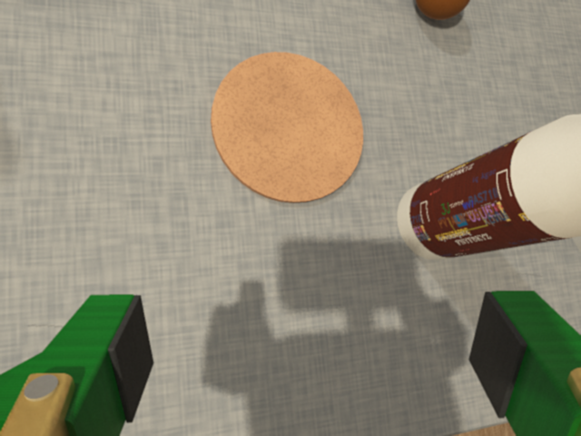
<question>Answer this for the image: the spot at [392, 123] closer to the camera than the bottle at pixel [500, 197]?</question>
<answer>No.</answer>
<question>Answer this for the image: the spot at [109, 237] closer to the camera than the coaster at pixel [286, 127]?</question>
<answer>Yes.</answer>
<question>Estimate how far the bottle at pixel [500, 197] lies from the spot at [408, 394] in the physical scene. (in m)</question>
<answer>It comes to 0.133 m.</answer>
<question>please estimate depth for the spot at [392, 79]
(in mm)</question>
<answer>Estimated at 301 mm.</answer>
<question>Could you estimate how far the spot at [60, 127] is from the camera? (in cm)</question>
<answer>About 23.2 cm.</answer>
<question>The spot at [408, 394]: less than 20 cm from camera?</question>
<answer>No.</answer>
